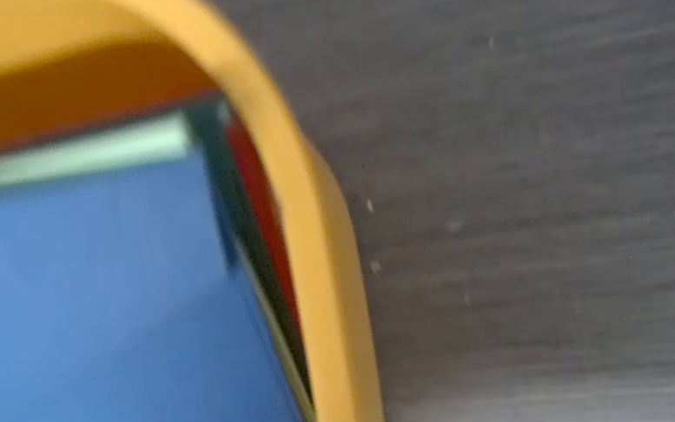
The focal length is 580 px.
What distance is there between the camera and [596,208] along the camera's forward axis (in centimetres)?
13.0

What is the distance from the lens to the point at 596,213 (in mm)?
130

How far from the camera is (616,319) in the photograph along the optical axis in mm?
128

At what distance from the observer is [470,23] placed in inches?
5.51

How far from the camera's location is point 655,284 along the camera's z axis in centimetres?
12.6

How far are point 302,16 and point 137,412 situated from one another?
97mm

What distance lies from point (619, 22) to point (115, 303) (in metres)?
0.114

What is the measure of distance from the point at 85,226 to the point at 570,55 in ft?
0.342

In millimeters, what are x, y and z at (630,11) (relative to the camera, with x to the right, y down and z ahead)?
(62, -38, 129)

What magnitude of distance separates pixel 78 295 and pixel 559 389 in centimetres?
10.4

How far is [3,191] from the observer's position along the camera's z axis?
89 millimetres

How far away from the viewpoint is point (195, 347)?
0.090 metres

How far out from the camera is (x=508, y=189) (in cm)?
13.6

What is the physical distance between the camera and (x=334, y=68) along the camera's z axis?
150mm

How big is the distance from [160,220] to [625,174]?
9.9 centimetres

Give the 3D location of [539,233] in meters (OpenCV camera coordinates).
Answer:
(0.047, 0.006, 0.134)

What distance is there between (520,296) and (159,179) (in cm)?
8.8

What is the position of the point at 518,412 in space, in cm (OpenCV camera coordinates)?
(4.4, 4.6, 13.4)
